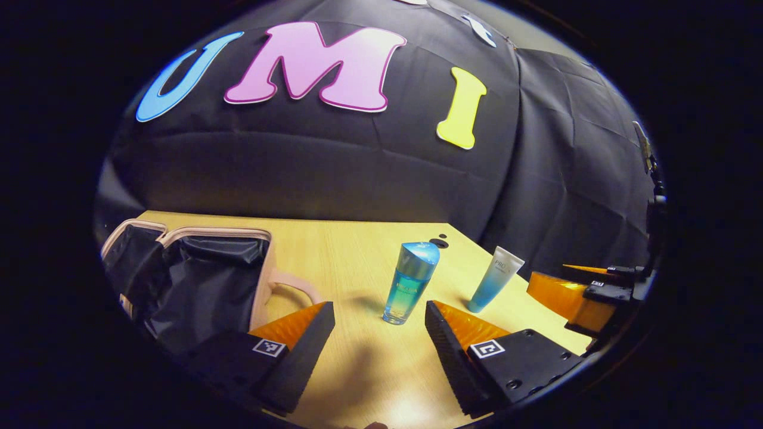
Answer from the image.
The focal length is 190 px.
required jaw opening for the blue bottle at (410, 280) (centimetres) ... 3.6
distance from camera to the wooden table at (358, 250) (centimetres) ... 40.3
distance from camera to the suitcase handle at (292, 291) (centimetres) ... 24.7
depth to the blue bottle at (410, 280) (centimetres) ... 18.6
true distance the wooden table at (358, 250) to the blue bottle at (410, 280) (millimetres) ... 232
